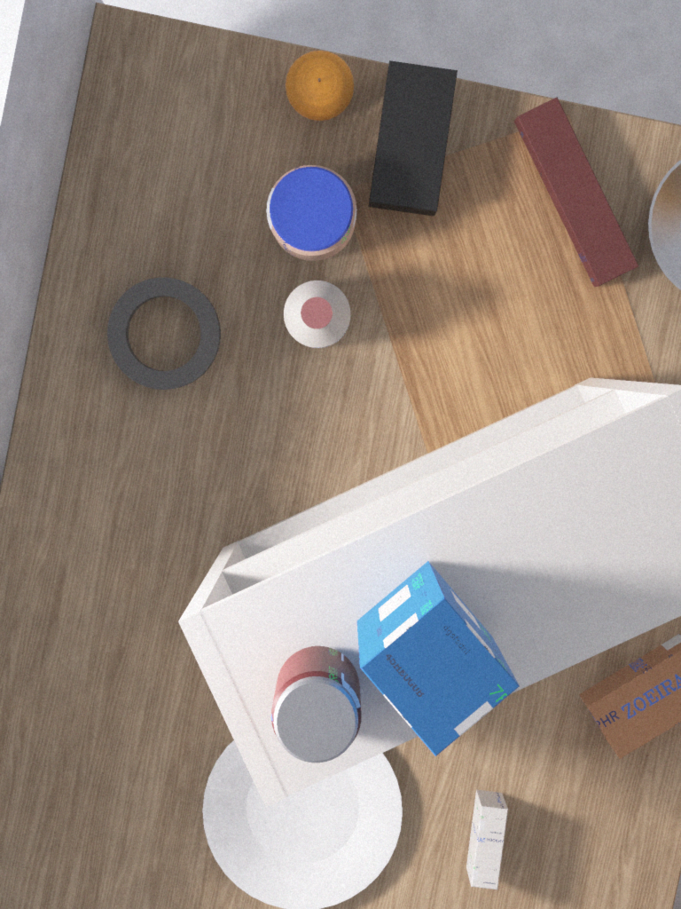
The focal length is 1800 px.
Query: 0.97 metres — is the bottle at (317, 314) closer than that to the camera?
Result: Nope.
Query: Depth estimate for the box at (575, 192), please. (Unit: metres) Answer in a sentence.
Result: Seen from the camera, the box at (575, 192) lies at a depth of 1.80 metres.
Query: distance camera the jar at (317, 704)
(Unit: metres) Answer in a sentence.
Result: From the viewpoint of this photo, the jar at (317, 704) is 1.21 metres away.
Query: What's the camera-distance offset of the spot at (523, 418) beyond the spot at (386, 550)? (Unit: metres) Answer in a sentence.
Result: The spot at (523, 418) sits deeper in the scene than the spot at (386, 550), by 0.50 metres.
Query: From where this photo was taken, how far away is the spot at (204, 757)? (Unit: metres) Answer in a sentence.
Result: From where the picture was taken, the spot at (204, 757) is about 1.87 metres away.
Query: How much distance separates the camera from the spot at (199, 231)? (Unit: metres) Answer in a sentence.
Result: The spot at (199, 231) sits 1.84 metres from the camera.
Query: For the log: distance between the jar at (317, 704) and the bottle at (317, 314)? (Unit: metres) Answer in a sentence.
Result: In the real scene, the jar at (317, 704) and the bottle at (317, 314) are separated by 0.57 metres, point to point.
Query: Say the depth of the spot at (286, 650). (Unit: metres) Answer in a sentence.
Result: The scene depth at the spot at (286, 650) is 1.34 metres.
